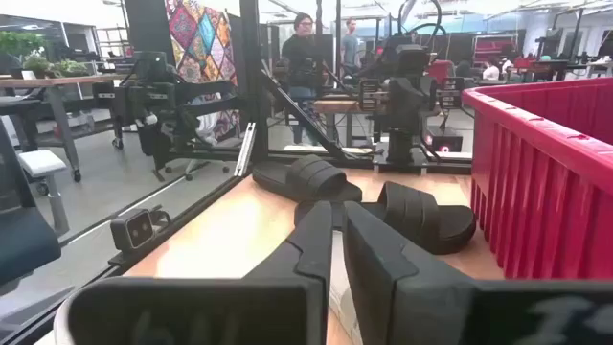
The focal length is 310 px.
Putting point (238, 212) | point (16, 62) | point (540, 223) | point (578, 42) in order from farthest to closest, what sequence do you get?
point (578, 42)
point (16, 62)
point (238, 212)
point (540, 223)

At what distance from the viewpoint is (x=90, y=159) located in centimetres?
390.3

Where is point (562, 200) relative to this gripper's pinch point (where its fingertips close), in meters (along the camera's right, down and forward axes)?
(0.183, 0.004, 0.122)

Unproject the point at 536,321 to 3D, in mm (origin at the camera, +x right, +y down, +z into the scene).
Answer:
(26, 17, 34)

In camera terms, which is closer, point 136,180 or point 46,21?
point 136,180

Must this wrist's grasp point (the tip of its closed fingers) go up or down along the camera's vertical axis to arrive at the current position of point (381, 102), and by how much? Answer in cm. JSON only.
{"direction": "up", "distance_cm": 14.7}

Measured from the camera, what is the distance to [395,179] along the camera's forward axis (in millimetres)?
691

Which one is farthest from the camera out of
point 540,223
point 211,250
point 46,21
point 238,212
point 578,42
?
point 578,42

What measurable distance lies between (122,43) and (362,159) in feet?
15.394

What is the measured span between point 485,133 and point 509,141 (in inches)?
3.90

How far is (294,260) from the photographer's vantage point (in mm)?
67

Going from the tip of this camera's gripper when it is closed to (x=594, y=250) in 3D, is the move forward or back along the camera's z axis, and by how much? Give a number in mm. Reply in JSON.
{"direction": "forward", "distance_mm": 90}

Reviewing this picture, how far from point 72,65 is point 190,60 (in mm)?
1123

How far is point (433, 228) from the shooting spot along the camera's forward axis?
414mm

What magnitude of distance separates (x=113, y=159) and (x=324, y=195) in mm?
4119

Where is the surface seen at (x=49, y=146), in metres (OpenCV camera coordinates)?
(-2.973, -0.283, 3.561)

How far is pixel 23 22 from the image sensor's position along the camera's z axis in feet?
11.375

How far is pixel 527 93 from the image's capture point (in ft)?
1.620

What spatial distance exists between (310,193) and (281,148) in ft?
1.467

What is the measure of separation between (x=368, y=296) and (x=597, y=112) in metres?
0.605

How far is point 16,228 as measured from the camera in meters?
1.044

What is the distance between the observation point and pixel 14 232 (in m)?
1.028

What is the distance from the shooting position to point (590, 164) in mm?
166

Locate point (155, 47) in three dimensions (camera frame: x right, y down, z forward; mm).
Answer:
(-1549, -1270, 3180)

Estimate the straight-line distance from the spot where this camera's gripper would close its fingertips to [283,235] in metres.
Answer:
0.387

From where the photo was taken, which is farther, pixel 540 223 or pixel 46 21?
pixel 46 21

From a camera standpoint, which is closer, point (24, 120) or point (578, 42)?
point (24, 120)
